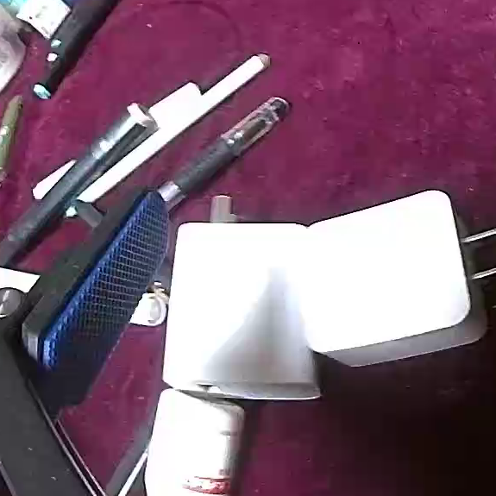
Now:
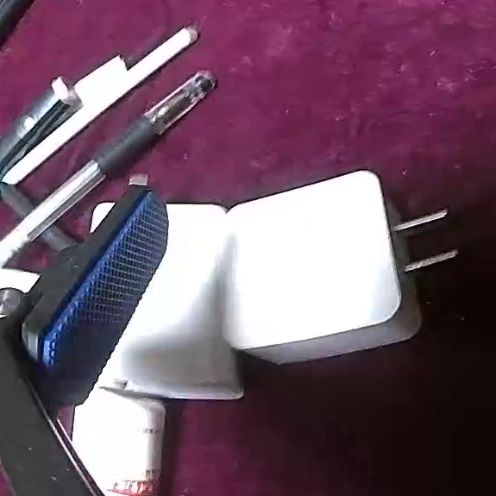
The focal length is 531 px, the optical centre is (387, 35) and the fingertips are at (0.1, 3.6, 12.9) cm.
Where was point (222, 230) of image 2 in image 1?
[300, 247]
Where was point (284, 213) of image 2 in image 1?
[358, 228]
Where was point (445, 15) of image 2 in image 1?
out of view
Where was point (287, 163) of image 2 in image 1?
[362, 182]
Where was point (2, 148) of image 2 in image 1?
[78, 169]
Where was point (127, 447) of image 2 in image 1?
[206, 447]
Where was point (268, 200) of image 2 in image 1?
[345, 218]
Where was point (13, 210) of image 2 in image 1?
[89, 227]
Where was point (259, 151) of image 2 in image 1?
[334, 171]
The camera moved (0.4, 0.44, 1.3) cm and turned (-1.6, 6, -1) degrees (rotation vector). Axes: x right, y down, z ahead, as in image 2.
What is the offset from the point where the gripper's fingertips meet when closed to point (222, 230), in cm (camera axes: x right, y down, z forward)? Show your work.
Same point in image 1: (300, 247)
Lens distortion: too large to triangulate
Estimated depth ≈ 14.2 cm
Right of the camera ≈ -4.8 cm
Down from the camera ≈ 5.7 cm
Offset = (right, down, depth) - fingertips = (-4.8, 5.7, 14.2) - (0.1, 3.6, 12.9) = (-4.9, 2.1, 1.3) cm
Between the fingers? no
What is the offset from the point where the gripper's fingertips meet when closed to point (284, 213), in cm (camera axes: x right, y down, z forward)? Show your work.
Same point in image 1: (358, 228)
Lens distortion: too large to triangulate
Estimated depth ≈ 14.1 cm
Right of the camera ≈ -2.9 cm
Down from the camera ≈ 5.0 cm
Offset = (right, down, depth) - fingertips = (-2.9, 5.0, 14.1) - (0.1, 3.6, 12.9) = (-3.0, 1.4, 1.2) cm
Between the fingers? maybe
